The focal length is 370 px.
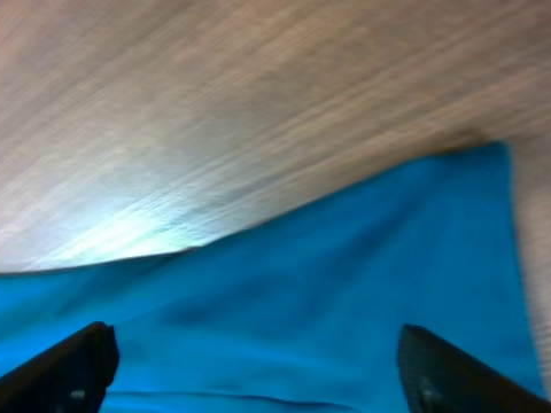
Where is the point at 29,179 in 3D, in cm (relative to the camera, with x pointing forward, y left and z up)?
(29.0, 19.9, 2.2)

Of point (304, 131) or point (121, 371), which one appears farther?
point (121, 371)

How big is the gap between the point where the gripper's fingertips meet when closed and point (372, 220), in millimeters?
119

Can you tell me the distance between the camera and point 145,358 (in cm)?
26.1

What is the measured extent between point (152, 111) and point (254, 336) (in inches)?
6.21

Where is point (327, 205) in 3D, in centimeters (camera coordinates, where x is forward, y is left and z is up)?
(20.4, -2.8, 0.0)

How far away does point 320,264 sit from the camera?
0.685 feet

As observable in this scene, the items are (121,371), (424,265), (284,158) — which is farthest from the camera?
(121,371)

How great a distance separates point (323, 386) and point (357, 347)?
0.033 metres

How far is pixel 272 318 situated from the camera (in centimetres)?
22.2

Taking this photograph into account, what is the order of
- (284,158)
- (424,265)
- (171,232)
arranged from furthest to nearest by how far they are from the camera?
(171,232)
(284,158)
(424,265)

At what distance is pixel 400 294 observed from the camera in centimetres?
19.5

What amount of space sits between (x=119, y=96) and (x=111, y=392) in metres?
0.219

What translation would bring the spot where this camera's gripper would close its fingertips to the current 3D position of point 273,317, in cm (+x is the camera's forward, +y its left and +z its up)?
(12.6, -0.4, -3.1)

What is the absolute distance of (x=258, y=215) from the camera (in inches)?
8.65

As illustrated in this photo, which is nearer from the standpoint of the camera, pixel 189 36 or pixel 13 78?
pixel 189 36

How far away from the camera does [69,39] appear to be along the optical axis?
0.854 feet

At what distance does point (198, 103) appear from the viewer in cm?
22.7

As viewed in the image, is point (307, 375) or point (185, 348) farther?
point (185, 348)

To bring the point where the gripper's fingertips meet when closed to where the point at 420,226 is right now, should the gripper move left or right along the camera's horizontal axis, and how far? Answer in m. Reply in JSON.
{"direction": "right", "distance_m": 0.077}

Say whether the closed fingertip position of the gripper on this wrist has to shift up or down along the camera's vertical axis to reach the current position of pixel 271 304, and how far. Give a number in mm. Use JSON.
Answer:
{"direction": "down", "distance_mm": 24}

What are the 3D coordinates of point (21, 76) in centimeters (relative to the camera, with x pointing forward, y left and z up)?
(28.2, 20.1, 10.3)

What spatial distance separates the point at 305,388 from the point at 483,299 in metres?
0.108

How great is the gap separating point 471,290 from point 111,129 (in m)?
0.240

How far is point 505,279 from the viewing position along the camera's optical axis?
0.178 m

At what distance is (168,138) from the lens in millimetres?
237

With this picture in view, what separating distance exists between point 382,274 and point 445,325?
1.51 inches
